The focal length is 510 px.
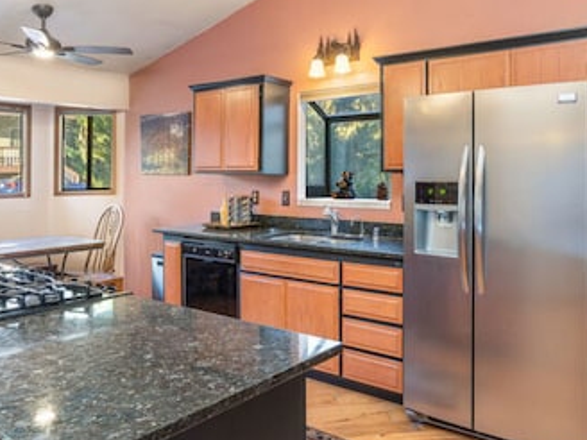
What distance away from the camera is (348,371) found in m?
3.37

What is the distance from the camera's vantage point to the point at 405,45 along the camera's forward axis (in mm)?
3605

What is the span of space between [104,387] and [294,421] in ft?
1.70

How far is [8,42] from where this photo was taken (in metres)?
4.50

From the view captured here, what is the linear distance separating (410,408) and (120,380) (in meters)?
2.09

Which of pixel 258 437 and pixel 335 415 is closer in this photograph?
pixel 258 437

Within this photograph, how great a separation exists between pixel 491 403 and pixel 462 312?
18.4 inches

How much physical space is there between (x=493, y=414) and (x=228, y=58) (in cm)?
368

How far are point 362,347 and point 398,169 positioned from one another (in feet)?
3.87

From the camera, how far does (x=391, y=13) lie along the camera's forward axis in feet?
12.0

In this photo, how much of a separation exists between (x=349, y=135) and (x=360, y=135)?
107 millimetres

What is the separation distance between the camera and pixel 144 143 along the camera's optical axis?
18.4 feet

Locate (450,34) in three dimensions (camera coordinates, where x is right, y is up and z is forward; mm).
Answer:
(1089, 1283, 3372)

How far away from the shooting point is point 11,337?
1.60 metres

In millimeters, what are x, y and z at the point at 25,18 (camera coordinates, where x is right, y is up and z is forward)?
(-2142, 1637, 4188)

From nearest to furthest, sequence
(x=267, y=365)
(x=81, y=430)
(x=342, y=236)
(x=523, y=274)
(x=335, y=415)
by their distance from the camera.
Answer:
(x=81, y=430)
(x=267, y=365)
(x=523, y=274)
(x=335, y=415)
(x=342, y=236)

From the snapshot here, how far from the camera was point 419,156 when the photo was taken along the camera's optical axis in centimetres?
279

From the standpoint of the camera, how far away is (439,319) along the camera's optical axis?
2.78 m

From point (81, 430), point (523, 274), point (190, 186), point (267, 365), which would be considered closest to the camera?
point (81, 430)

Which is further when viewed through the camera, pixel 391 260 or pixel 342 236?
pixel 342 236

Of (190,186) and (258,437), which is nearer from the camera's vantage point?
(258,437)

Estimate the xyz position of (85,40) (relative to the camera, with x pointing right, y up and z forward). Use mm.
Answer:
(-1892, 1661, 4729)

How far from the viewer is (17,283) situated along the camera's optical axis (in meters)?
2.16
